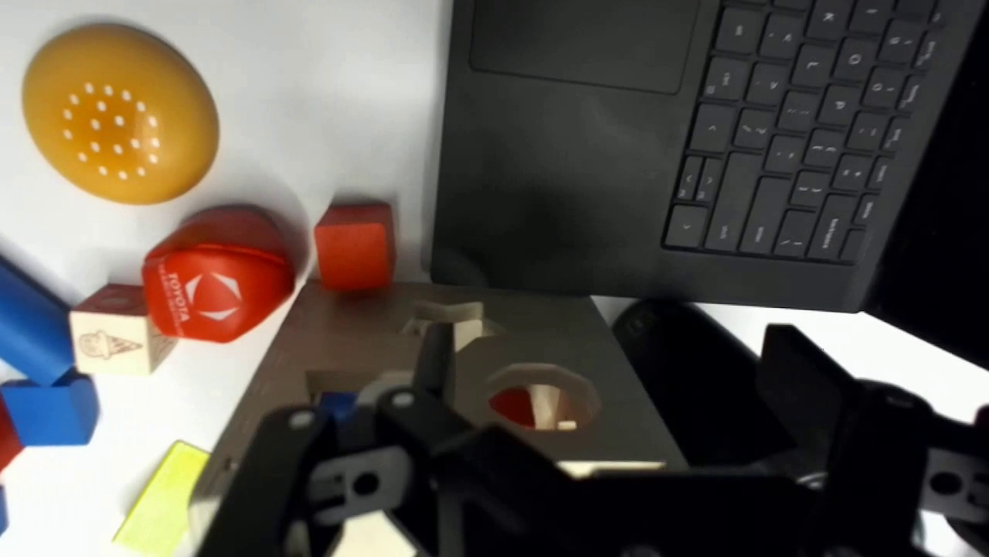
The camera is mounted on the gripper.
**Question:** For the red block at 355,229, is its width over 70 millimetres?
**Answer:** no

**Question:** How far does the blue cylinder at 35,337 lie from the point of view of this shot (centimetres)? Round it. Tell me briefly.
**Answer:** Relative to the camera, the blue cylinder at 35,337 sits at a depth of 24 centimetres.

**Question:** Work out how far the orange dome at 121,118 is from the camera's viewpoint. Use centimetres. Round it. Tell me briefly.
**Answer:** The distance from the camera to the orange dome at 121,118 is 22 centimetres.

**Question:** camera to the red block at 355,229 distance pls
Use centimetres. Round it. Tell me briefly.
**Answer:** The z-distance from the camera to the red block at 355,229 is 23 centimetres.

